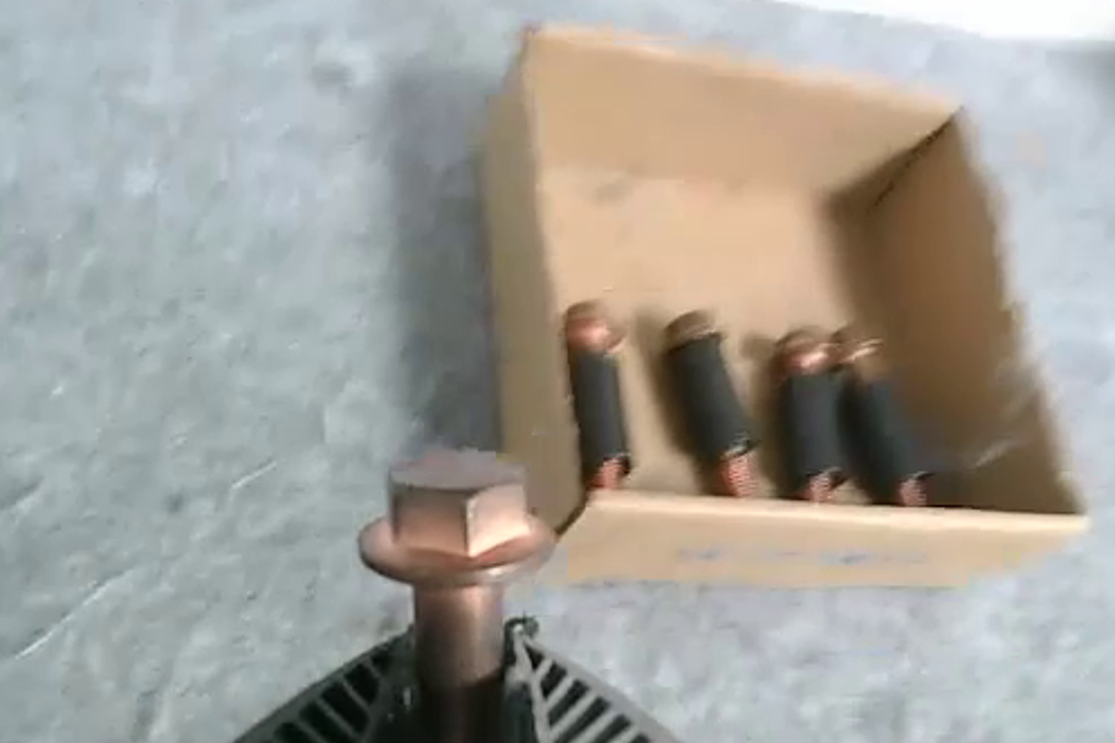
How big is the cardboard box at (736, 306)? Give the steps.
Actual size ~ 16.1 cm
Edges: (494, 306), (1012, 306)
Size in pixels = 1012 - 494 = 518 px
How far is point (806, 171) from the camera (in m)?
0.363
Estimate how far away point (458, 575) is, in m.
0.109
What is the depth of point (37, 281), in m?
0.280
